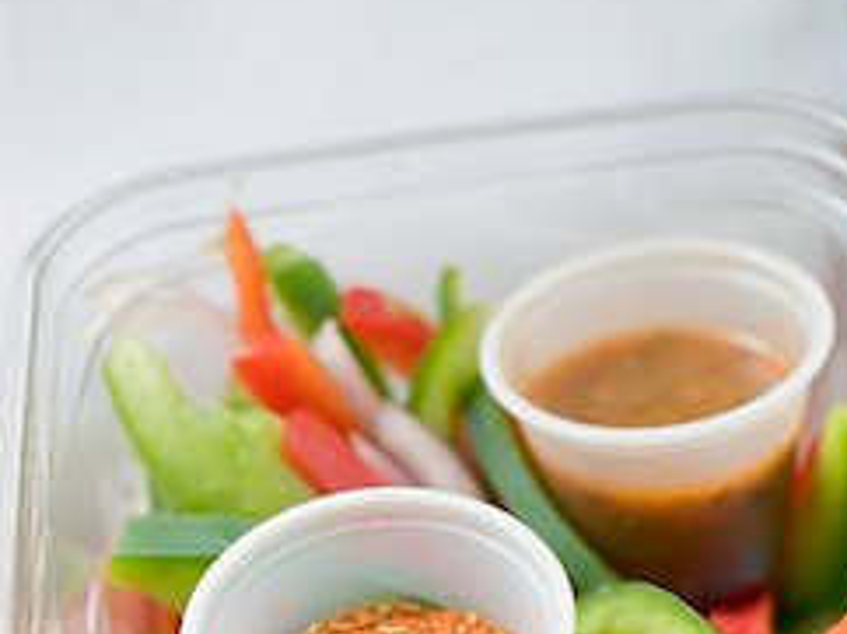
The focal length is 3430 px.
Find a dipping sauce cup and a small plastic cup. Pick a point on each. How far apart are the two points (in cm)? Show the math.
Dipping sauce cup: pixel (670, 467), depth ≈ 56.8 cm
Small plastic cup: pixel (362, 576), depth ≈ 55.8 cm
Difference across the image ≈ 5.4 cm
Depth difference = 56.8 - 55.8 = 1.0 cm
Total distance = sqrt(difference across the image^2 + depth difference^2) = sqrt(5.4^2 + 1.0^2) = 5.5 cm
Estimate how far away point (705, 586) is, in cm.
57.9
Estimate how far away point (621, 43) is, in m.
0.696
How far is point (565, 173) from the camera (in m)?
0.639
